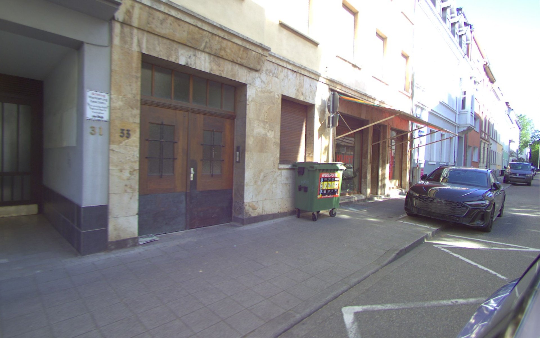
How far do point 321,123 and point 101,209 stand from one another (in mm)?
5731

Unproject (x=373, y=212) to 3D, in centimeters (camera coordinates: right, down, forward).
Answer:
(297, 124, 771)

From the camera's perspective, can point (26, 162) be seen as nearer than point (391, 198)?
Yes

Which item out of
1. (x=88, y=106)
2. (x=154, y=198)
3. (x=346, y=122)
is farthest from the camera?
(x=346, y=122)

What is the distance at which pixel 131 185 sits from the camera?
13.9 ft

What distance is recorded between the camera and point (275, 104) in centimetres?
648

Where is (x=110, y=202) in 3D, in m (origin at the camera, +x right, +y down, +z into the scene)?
(-2.26, 0.51, 4.06)

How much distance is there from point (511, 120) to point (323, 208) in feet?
213

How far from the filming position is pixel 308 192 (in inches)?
254

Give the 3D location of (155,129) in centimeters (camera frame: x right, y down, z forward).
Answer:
(-193, -60, 486)

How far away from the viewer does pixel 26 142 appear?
6.23 metres

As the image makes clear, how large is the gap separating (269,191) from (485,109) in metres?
33.2

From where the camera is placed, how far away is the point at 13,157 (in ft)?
20.0

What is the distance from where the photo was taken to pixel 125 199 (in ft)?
13.8

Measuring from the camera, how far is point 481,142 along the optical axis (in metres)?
27.7

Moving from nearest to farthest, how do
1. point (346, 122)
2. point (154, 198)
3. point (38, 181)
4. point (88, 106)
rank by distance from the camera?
point (88, 106)
point (154, 198)
point (38, 181)
point (346, 122)

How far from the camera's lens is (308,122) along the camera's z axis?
779 cm

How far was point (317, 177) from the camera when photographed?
6348 mm

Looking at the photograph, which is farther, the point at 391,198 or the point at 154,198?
the point at 391,198

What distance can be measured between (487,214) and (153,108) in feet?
24.0

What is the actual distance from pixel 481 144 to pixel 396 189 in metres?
21.8

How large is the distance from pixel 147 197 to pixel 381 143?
9438 mm

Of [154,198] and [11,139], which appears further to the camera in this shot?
[11,139]
